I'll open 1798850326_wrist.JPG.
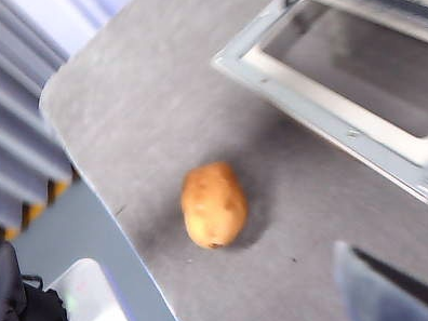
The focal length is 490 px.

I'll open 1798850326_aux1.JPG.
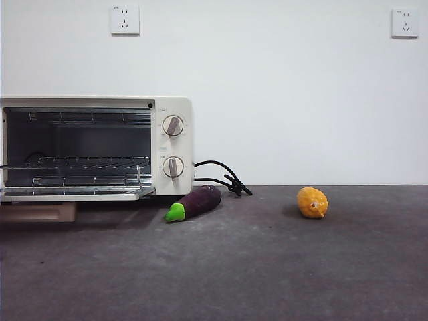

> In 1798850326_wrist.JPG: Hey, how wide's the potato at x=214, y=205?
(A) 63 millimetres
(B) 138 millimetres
(A) 63 millimetres
